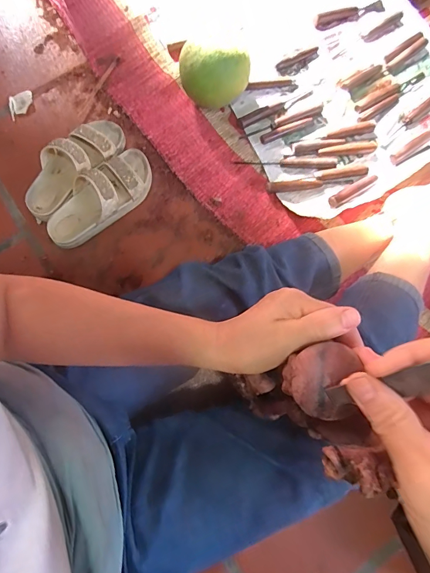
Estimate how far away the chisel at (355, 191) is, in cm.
70.6
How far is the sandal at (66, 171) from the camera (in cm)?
71.1
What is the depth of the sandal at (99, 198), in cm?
69.8
